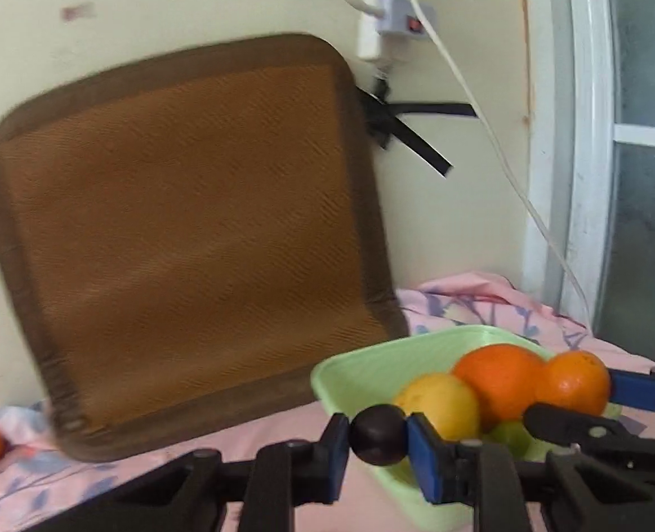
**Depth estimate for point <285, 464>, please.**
About 3.5 in

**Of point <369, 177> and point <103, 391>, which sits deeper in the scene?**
Point <369, 177>

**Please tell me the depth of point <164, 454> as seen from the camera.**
About 11.5 in

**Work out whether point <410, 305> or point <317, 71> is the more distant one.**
Point <410, 305>

